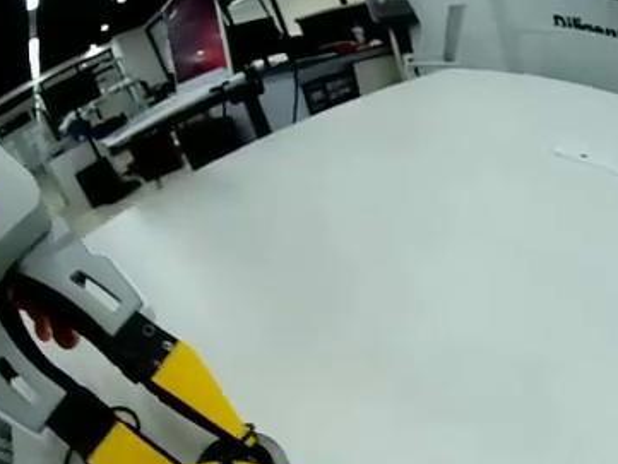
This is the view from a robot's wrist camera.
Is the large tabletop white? Yes, the large tabletop is white.
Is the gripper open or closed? Mostly closed, around a round object
What's the distance to the spot at pixel 300,444 from the camera position? 14.4 centimeters.
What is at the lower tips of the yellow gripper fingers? A round, dark and silvery object is at the tips of the yellow fingers.
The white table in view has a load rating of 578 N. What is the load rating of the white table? 578 N
Depth check: is the spot at pixel 278,89 in front of the spot at pixel 163,264 from the camera's point of view? no
Is the spot seen at 254,454 at less than 5 centimeters from the camera? no
